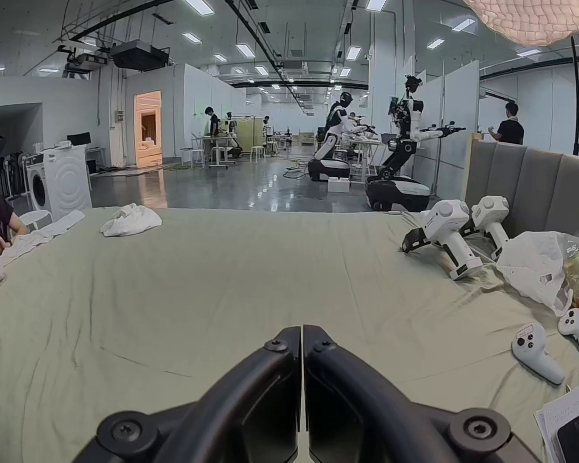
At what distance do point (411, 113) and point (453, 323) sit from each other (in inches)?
92.53

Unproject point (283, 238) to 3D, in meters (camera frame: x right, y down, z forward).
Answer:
(-0.018, 0.021, 0.775)

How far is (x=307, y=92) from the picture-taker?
252.13 inches

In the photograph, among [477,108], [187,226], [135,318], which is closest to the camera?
[135,318]

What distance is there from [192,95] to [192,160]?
217.8 centimetres

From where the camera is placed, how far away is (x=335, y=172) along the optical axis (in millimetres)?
3859

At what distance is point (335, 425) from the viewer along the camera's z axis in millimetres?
68

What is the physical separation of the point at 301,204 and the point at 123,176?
4.86 metres

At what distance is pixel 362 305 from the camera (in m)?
0.46

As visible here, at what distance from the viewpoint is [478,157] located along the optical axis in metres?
0.80

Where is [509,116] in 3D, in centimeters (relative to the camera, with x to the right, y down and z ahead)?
(336.2, -174.4, 252.2)

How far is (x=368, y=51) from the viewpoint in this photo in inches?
202.46

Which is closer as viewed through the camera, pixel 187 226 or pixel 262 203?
pixel 187 226

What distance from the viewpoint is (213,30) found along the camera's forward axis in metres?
5.41

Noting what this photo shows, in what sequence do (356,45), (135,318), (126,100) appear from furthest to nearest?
1. (126,100)
2. (356,45)
3. (135,318)

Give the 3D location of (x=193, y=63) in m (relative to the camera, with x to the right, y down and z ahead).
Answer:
(-3.024, -5.049, 6.110)

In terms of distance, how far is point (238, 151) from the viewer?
6.47m

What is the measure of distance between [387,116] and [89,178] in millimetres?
5694

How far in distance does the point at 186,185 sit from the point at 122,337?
13.750 feet

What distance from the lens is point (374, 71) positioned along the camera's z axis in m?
4.78

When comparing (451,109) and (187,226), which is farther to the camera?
(451,109)

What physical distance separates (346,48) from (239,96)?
11.198 ft
